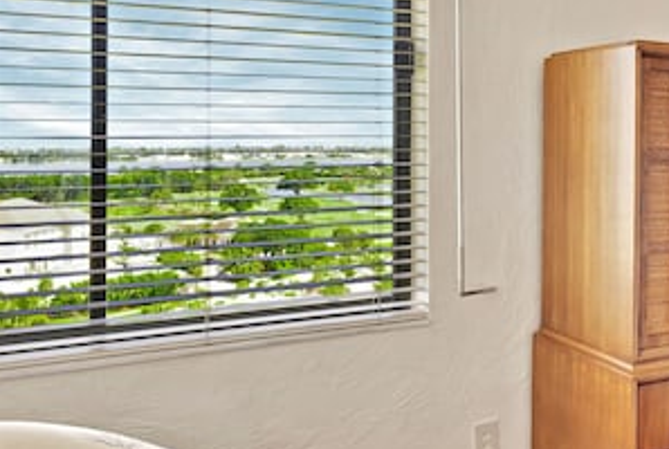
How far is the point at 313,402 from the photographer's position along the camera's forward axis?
2171 millimetres

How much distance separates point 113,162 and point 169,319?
427 mm

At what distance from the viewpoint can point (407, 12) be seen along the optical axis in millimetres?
2223

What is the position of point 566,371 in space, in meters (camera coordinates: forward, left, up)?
(2.20, -0.68, -0.42)

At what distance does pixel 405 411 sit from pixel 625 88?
1.10m

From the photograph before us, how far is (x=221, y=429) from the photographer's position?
210 cm

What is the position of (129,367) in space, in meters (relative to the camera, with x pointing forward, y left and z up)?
(2.02, 0.50, -0.35)

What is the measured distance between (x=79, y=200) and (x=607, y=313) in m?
1.39

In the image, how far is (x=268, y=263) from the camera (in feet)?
7.06

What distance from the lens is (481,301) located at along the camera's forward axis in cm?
232

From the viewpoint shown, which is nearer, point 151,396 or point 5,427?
point 5,427

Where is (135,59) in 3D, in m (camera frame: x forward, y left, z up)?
(1.99, 0.50, 0.42)

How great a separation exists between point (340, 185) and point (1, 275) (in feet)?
2.84

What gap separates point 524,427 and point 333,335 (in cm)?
71

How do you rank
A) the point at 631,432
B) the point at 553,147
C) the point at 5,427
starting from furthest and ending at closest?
the point at 553,147
the point at 631,432
the point at 5,427

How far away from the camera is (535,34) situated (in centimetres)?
230

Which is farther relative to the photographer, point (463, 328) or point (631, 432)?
point (463, 328)

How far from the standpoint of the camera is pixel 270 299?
219 cm

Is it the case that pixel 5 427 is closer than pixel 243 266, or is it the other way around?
pixel 5 427

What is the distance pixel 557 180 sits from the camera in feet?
7.40

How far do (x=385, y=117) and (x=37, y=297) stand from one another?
1.02 meters

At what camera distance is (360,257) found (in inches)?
88.0

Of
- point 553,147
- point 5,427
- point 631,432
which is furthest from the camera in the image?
point 553,147
